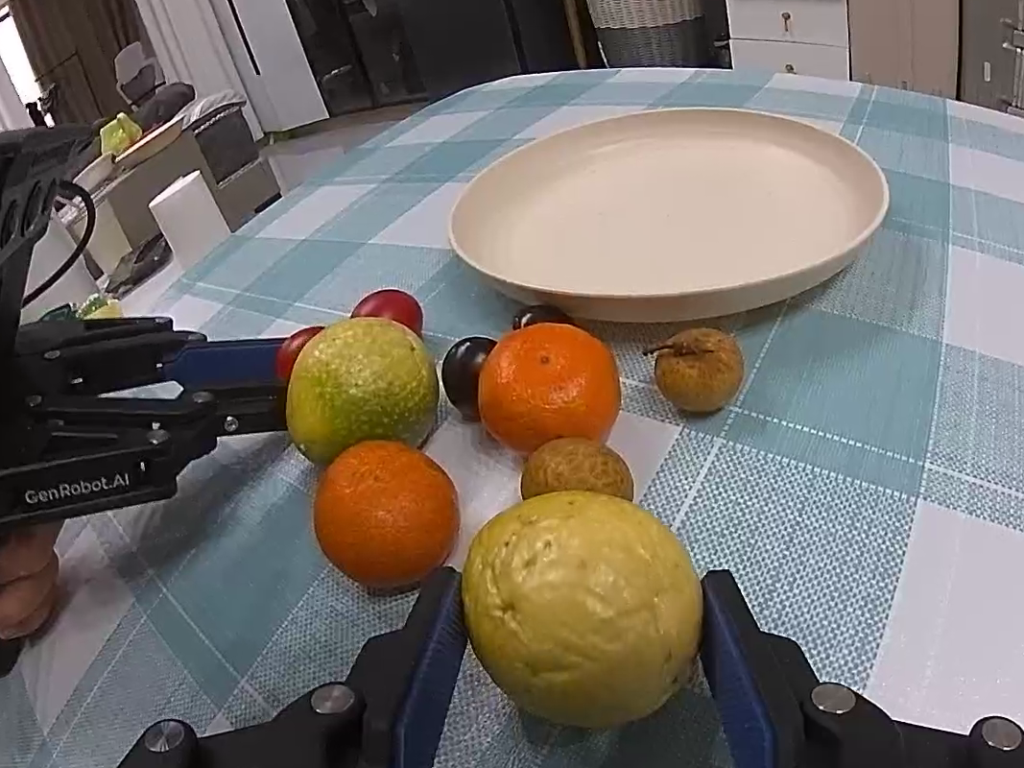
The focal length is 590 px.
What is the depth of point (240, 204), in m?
1.47
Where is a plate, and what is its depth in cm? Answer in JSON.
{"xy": [656, 215], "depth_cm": 27.4}
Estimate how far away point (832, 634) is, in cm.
13.2
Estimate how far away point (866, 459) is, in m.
0.17
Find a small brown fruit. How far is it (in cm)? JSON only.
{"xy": [699, 367], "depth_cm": 17.2}
